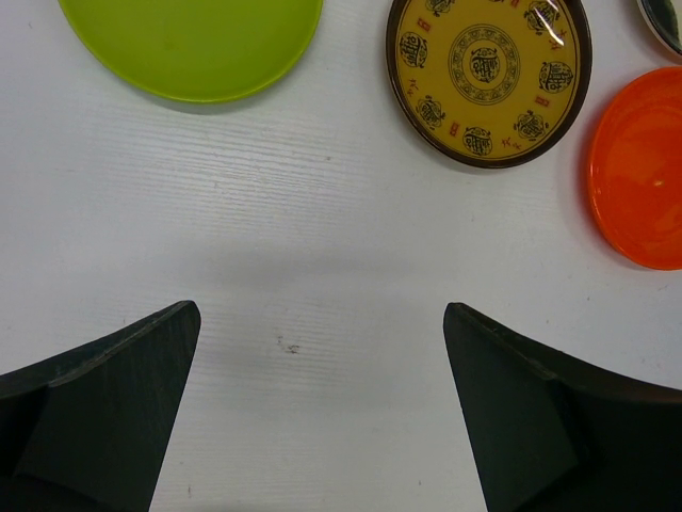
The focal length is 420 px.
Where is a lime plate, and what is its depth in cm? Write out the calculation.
Location: (192, 43)
Endpoints: (91, 51), (304, 51)
Size in pixels = 304 − 91 = 213 px
Real size ≈ 12.1 cm
Distance from the camera = focal length × real size ÷ size in pixels = 420 × 12.1 ÷ 213 = 23.9 cm
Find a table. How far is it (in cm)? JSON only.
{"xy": [320, 213], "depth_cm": 27.8}
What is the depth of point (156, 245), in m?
0.261
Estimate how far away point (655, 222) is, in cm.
32.4
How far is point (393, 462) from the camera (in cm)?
30.4
